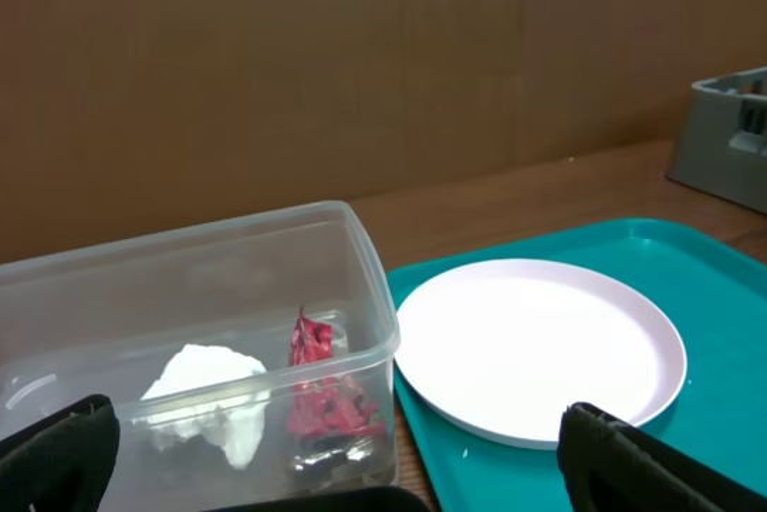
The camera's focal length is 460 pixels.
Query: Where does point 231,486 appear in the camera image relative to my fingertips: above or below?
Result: Below.
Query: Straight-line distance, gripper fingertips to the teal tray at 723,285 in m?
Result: Roughly 0.403 m.
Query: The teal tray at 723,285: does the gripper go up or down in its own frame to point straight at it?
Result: Down.
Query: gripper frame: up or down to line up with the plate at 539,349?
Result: Down.
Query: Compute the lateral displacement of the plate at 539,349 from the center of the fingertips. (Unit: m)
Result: Right by 0.141 m.
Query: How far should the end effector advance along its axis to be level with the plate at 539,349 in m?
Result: Roughly 0.194 m.
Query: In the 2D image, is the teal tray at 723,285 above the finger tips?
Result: Yes.
